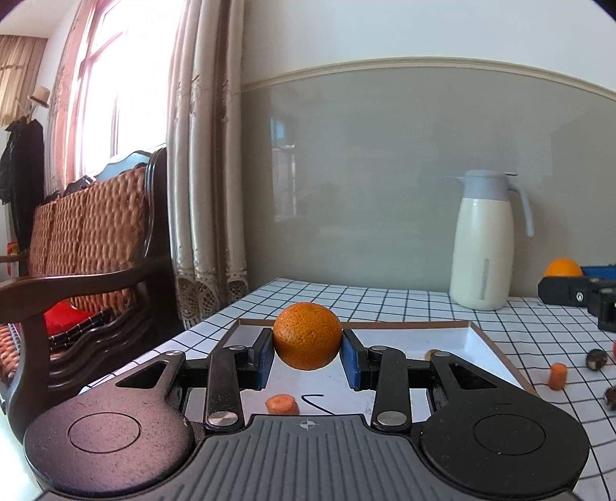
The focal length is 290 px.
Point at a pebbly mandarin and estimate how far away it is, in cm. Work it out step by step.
Pixel: (307, 340)
Edge pixels: (273, 336), (342, 336)
Apparent span = 342 - 273 = 69 px
Real span ≈ 3.4 cm
Depth = focal length · real span / apparent span = 290 · 3.4 / 69 = 14.3 cm
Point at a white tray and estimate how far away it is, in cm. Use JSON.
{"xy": [485, 339], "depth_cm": 30.6}
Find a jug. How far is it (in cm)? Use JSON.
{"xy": [485, 242], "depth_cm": 46.1}
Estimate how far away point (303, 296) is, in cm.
61.0
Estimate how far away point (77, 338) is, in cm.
56.8
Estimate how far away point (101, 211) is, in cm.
82.3
